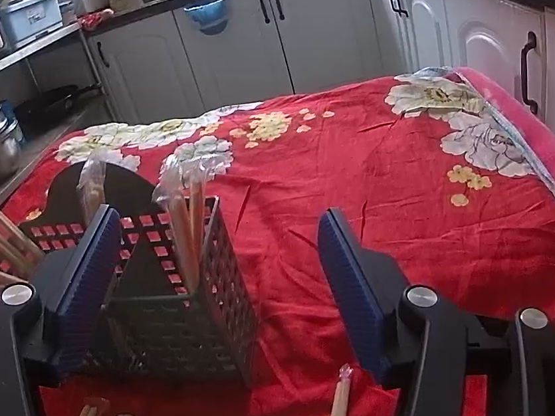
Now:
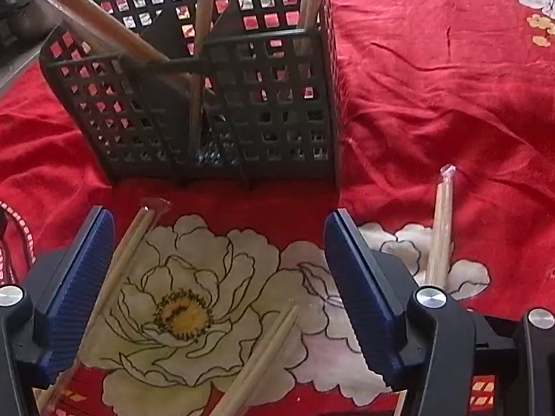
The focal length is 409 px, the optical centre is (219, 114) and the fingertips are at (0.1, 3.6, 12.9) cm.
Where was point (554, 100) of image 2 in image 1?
[461, 279]
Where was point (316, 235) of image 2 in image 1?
out of view
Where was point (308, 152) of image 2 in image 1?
[218, 365]
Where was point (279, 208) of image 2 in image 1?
[198, 409]
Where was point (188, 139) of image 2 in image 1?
[117, 353]
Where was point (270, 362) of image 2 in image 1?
out of view
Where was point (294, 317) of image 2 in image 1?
out of view
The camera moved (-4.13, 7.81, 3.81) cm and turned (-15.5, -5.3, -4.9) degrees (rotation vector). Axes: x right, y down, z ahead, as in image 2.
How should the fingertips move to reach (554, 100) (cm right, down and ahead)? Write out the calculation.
Match in image 1: (461, 279)
Lens distortion: too large to triangulate
Depth by eye ≈ 21.2 cm
Right of the camera ≈ 23.1 cm
Down from the camera ≈ -1.0 cm
From the fingertips = (right, down, depth) - fingertips = (23.1, -1.0, 21.2) - (0.1, 3.6, 12.9) = (23.0, -4.6, 8.3) cm
Is that point where the fingertips would close? no
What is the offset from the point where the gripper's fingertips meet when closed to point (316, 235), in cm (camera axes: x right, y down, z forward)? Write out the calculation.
Match in image 1: out of view, so can't triangulate
Depth by eye ≈ 21.3 cm
Right of the camera ≈ 5.3 cm
Down from the camera ≈ 6.6 cm
From the fingertips = (right, down, depth) - fingertips = (5.3, 6.6, 21.3) - (0.1, 3.6, 12.9) = (5.2, 3.0, 8.4) cm
Is that point where the fingertips would close? no
